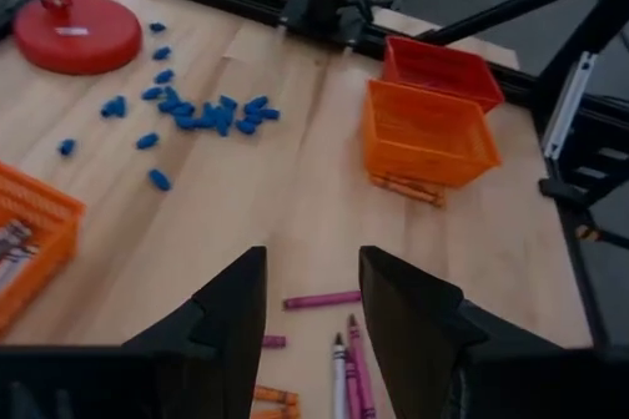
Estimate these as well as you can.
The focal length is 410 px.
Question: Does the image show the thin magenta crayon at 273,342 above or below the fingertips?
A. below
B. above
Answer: A

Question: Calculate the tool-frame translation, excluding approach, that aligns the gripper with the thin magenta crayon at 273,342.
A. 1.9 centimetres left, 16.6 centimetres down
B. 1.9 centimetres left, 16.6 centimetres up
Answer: A

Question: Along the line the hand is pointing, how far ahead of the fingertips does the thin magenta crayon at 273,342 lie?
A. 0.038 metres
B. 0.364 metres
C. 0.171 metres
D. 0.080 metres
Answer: C

